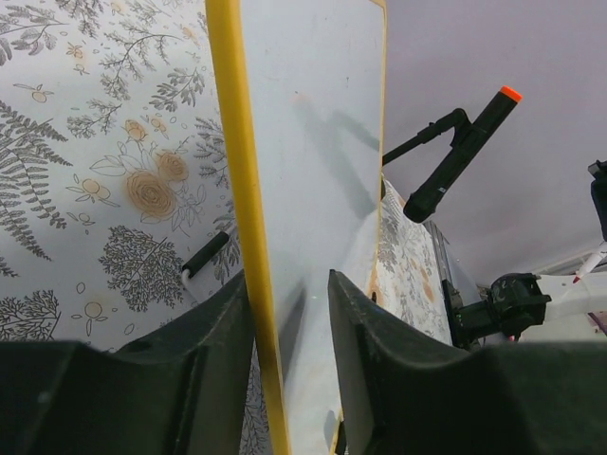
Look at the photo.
Query: Report the depth value at the spot at pixel [58, 184].
Result: Maybe 0.219 m.
Query: How much distance separates the camera from the board seen at [313, 142]?
Result: 0.144 m from the camera.
Query: How far back from the lens is the spot at pixel [492, 281]?
Result: About 0.993 m from the camera.
Query: Looking at this photo, what's the depth of the spot at pixel [258, 20]?
Result: It's roughly 0.091 m from the lens.
Query: Where along the depth axis is the spot at pixel [81, 52], counting from the camera?
Result: 0.281 m or so.
Query: i need the depth for the spot at pixel [258, 136]
Result: Estimated at 0.096 m.
